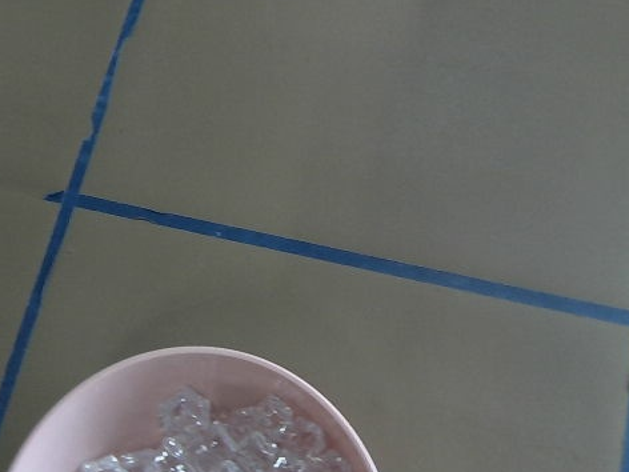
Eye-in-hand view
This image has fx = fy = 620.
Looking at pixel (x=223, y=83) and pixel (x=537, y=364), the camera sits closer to pixel (x=537, y=364).
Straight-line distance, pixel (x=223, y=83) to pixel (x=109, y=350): 20.7 cm.
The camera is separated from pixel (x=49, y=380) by 42.0 cm.
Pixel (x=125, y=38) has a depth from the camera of 48.3 cm.
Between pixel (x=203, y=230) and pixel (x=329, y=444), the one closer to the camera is pixel (x=329, y=444).
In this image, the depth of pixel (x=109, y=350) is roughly 42.0 cm.
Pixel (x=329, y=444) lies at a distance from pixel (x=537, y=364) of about 14.3 cm.
